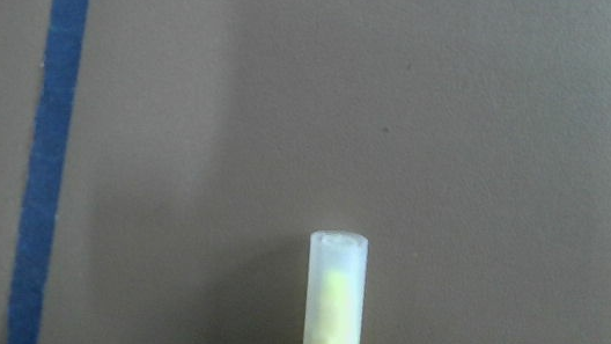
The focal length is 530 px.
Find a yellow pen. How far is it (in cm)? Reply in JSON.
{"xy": [337, 272], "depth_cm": 14.4}
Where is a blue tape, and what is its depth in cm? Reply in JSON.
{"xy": [64, 42], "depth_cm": 15.0}
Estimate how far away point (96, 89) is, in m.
0.15
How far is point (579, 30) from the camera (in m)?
0.15
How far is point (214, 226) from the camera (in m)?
0.15
